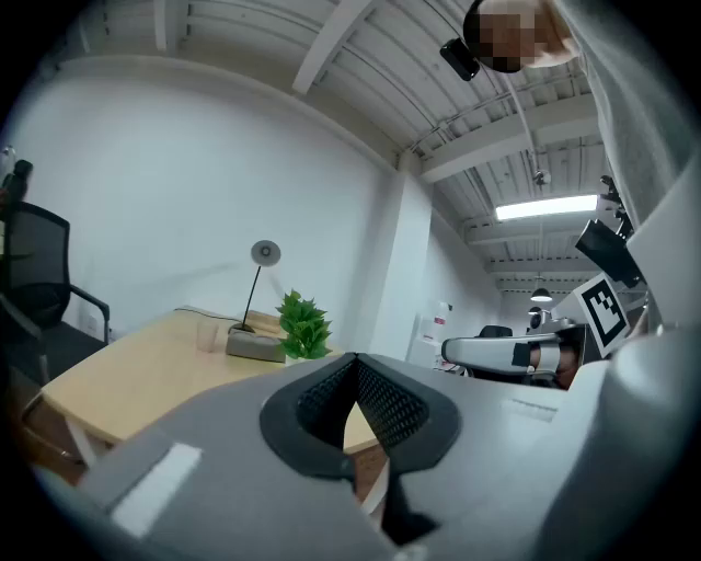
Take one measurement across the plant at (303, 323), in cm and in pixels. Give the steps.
True size ≈ 14.6 cm
Edge pixels: (281, 327), (325, 321)
Size in pixels = √((325 - 281)² + (327 - 321)²) = 44 px
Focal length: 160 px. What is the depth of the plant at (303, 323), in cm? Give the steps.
Depth = focal length · true size / size in pixels = 160 · 14.6 / 44 = 53.1 cm
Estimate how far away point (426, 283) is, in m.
2.106
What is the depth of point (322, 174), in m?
1.236
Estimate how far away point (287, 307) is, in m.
0.505
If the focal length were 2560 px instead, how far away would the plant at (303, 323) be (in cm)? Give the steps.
Depth = focal length · true size / size in pixels = 2560 · 14.6 / 44 = 849.5 cm
